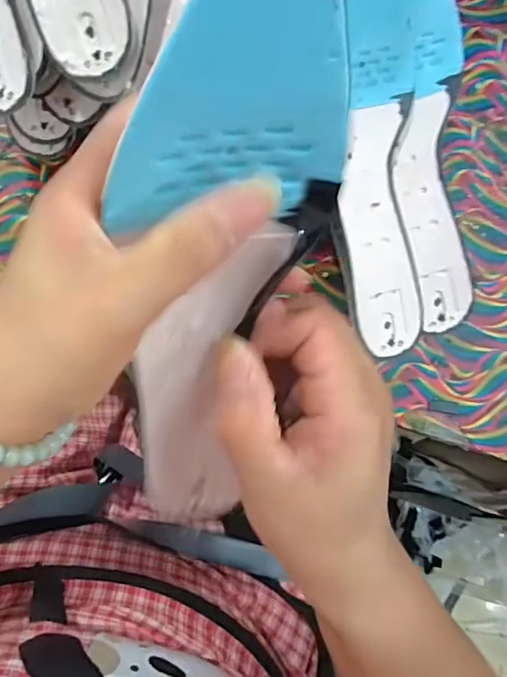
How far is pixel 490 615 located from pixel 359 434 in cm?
126.3

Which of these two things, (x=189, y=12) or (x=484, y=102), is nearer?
(x=189, y=12)

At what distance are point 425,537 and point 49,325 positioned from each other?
115.9 centimetres

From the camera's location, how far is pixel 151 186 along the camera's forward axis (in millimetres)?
160

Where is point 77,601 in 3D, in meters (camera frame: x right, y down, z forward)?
(-0.112, 0.163, 0.324)

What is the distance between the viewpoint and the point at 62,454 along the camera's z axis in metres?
0.426

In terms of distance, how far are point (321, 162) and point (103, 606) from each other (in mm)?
296

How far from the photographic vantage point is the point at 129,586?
0.352m

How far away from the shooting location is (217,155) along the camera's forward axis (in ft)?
0.521

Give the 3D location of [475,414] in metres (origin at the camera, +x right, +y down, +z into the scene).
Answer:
(0.167, 0.056, 0.434)

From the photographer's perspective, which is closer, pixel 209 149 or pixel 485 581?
pixel 209 149

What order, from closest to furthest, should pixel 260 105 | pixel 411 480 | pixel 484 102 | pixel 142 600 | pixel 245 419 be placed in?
1. pixel 260 105
2. pixel 245 419
3. pixel 142 600
4. pixel 484 102
5. pixel 411 480

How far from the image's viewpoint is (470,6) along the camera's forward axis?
43.7 centimetres

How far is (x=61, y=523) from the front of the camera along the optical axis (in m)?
0.410

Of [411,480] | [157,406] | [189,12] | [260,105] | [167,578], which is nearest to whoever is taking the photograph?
[189,12]

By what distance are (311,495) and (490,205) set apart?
0.331 m

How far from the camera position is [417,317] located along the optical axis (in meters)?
0.362

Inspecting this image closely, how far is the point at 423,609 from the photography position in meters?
0.270

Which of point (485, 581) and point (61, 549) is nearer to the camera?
point (61, 549)

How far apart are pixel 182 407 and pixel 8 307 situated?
8.6cm

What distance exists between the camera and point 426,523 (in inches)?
45.61

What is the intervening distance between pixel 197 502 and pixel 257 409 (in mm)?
96

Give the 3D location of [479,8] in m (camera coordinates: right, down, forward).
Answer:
(0.185, -0.276, 0.440)
